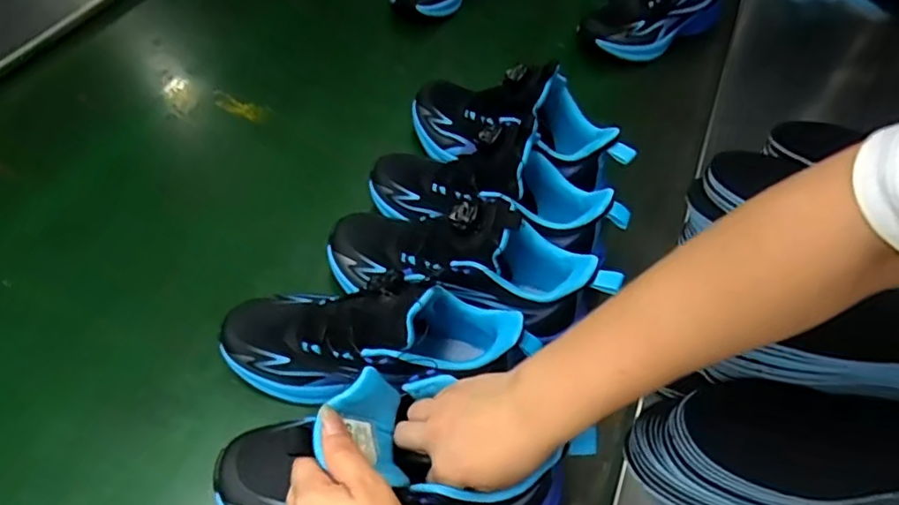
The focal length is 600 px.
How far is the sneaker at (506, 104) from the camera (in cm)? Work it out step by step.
Opposite edges: (411, 107), (637, 152)
Actual span across the line of sight: about 23.5 cm
Span in the image = sqrt((637 - 411)^2 + (152 - 107)^2) = 230 px
Distance = focal length * actual span / span in the image = 600 * 23.5 / 230 = 61.3 cm
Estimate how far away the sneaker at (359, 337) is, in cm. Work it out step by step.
Opposite edges: (227, 365), (520, 312)
Actual span across the line of sight: about 22.9 cm
Span in the image = sqrt((520 - 227)^2 + (365 - 312)^2) = 298 px
Distance = focal length * actual span / span in the image = 600 * 22.9 / 298 = 46.1 cm
